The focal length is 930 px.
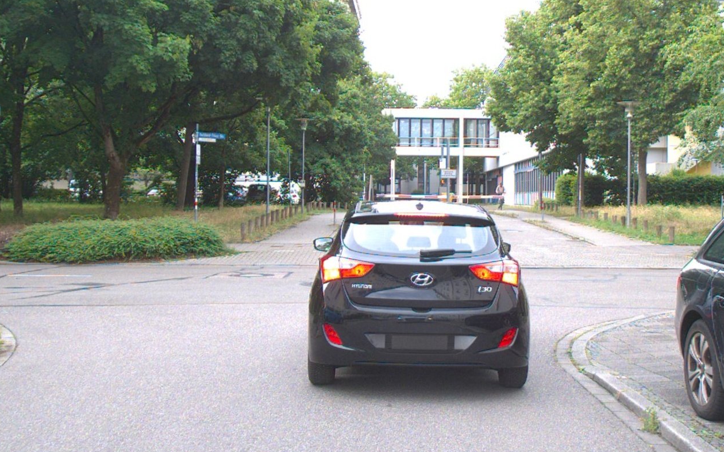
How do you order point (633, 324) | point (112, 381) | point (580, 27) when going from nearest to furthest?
point (112, 381) → point (633, 324) → point (580, 27)

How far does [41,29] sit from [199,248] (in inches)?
366

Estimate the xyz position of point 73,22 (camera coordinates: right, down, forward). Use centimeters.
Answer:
(-886, -598, 2879)

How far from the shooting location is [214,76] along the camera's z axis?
30.4 meters

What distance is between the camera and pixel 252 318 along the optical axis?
11.7 m

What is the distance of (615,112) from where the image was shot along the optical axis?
132ft

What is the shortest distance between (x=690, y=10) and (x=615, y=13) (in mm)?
3374

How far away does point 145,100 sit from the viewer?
98.6 feet

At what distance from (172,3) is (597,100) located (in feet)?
69.4

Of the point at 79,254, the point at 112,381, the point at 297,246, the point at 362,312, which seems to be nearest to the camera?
the point at 362,312

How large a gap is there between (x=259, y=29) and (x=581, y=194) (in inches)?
1062

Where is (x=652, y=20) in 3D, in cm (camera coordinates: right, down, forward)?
(1248, -840, 3904)

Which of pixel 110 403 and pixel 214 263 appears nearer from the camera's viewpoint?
pixel 110 403

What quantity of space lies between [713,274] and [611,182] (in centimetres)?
4695

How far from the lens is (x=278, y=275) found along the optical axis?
702 inches

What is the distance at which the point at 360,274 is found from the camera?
709 cm

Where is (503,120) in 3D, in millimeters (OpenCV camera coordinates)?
(7845, -5541, 50832)

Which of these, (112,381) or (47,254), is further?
(47,254)

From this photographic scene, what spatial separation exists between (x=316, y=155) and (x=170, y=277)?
37.0 meters

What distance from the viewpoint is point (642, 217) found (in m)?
34.6

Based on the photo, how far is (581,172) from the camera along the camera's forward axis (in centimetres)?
4848

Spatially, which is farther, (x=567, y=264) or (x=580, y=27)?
(x=580, y=27)

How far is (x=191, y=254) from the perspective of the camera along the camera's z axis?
2253 centimetres
